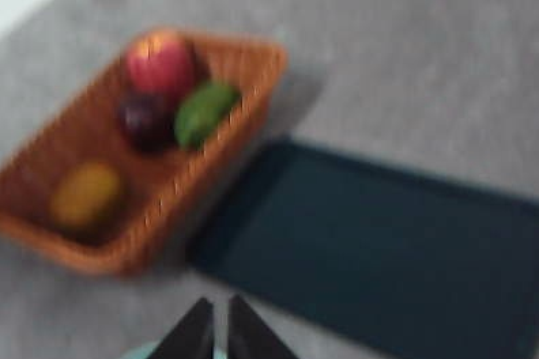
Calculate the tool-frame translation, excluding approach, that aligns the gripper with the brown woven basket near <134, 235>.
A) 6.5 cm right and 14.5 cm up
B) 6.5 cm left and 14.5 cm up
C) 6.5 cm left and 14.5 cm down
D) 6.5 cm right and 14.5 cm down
C)
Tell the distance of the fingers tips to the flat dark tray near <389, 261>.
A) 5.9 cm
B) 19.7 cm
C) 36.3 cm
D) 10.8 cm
C)
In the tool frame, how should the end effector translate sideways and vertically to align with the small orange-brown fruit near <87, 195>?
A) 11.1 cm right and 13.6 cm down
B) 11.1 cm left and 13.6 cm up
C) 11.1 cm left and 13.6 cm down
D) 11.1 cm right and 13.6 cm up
C)
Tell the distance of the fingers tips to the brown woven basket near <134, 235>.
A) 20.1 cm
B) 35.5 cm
B)
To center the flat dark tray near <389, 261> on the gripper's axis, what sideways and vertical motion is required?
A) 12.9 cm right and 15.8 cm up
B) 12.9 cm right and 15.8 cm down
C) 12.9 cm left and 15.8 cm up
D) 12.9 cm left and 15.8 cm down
B)
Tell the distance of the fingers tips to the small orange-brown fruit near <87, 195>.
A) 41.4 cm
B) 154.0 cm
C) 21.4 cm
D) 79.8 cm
A)
